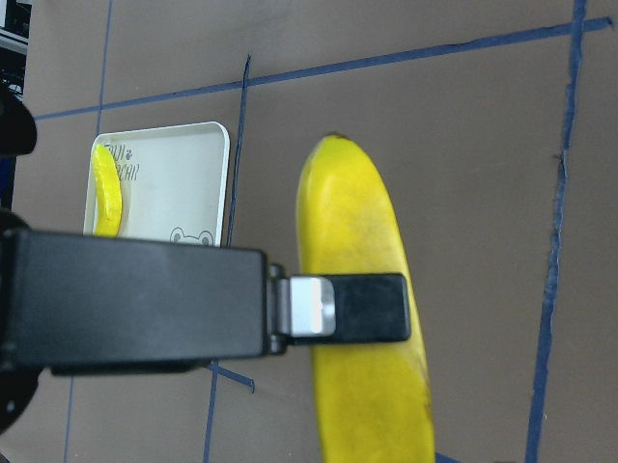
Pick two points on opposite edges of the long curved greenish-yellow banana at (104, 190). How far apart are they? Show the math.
Actual size ≈ 4.0 cm
Opposite edges: (95, 191), (119, 190)
Apparent size = √((119 - 95)² + (191 - 190)²) = 24 px
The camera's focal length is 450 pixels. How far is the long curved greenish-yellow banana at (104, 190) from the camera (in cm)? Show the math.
Depth = focal length · actual size / apparent size = 450 · 4.0 / 24 = 75.0 cm
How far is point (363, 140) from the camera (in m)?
0.49
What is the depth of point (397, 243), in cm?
18.1
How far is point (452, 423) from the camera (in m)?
0.42
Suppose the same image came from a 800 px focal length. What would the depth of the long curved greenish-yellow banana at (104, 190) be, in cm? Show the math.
Depth = focal length · actual size / apparent size = 800 · 4.0 / 24 = 133.3 cm
